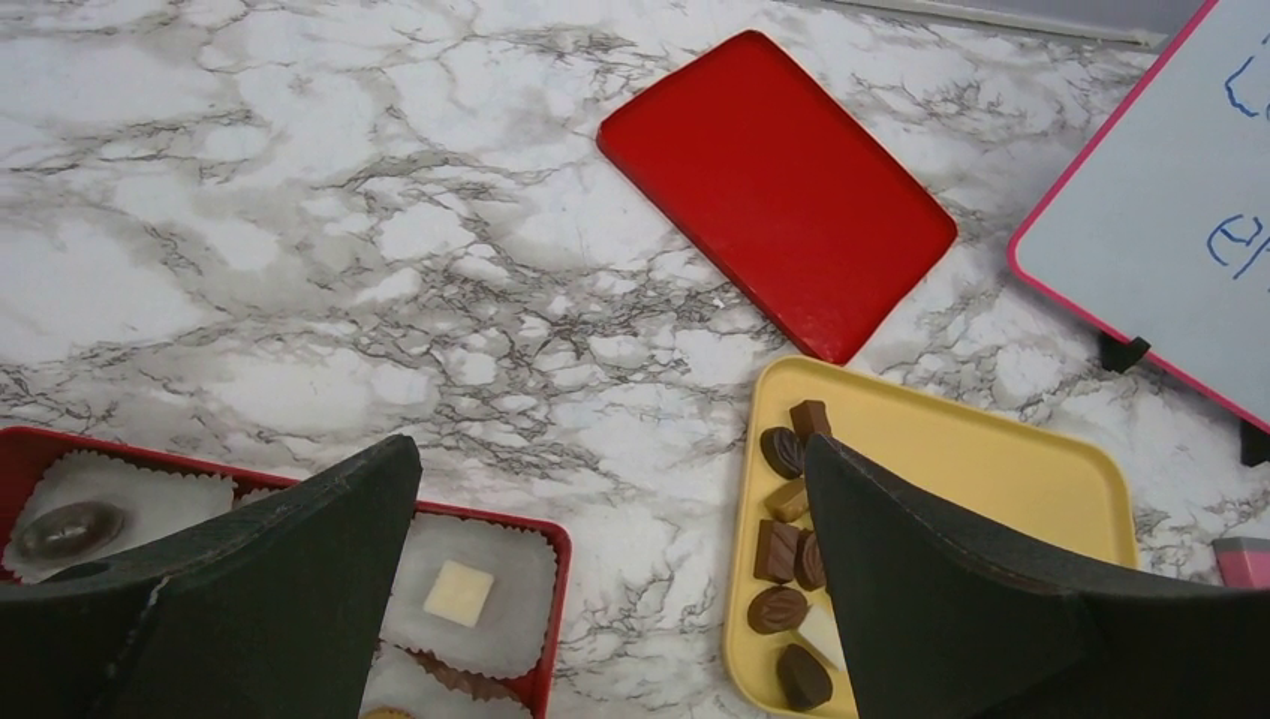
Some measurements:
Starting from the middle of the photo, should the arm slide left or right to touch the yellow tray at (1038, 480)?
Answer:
right
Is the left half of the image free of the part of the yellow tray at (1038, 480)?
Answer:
yes
